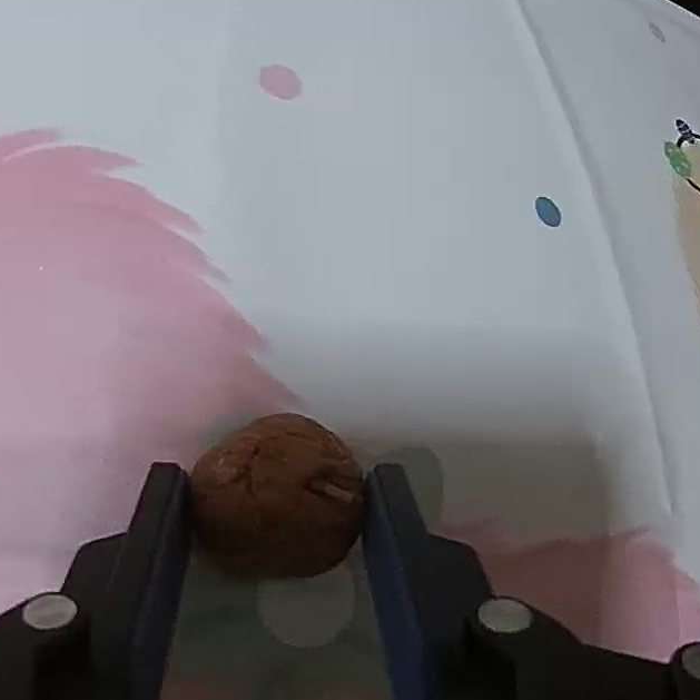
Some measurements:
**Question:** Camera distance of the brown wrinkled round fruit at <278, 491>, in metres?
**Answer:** Estimated at 0.111m.

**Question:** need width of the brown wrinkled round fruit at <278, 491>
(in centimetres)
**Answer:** 2.9cm

